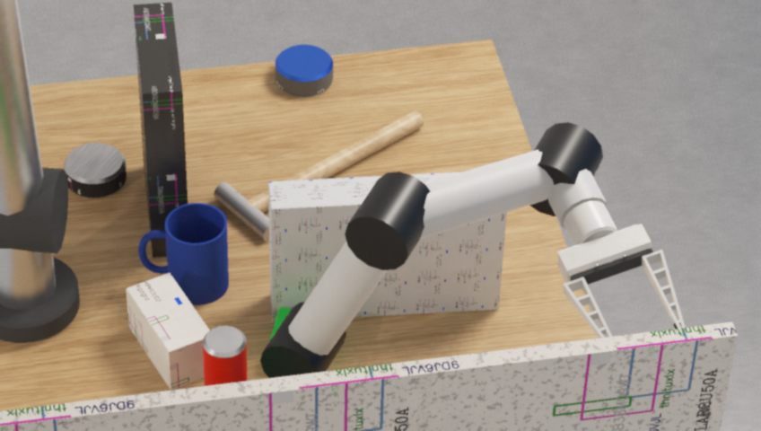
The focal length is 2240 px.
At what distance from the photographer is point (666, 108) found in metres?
4.324

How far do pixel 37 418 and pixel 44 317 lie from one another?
618 millimetres

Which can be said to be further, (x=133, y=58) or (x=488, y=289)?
(x=133, y=58)

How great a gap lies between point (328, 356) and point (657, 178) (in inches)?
63.51

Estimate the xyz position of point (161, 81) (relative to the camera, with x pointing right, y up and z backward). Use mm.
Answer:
(-276, 169, -2830)

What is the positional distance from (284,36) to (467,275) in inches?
64.90

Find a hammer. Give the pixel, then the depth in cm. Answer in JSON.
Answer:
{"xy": [318, 171], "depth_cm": 310.6}

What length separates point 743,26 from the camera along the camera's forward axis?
451.9cm

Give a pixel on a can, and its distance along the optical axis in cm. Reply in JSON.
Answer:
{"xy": [303, 70], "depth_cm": 324.9}

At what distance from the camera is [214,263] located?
2901 millimetres

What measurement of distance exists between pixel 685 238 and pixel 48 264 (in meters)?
1.544

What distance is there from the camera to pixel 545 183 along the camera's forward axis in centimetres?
258.1

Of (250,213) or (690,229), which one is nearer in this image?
(250,213)

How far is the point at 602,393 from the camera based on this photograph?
7.852 feet

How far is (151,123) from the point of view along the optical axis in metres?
2.846

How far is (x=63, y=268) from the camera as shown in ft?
9.633

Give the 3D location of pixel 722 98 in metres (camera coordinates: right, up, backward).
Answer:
(0.664, 0.227, -4.350)

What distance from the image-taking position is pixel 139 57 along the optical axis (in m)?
2.865

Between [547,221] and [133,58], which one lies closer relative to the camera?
[547,221]
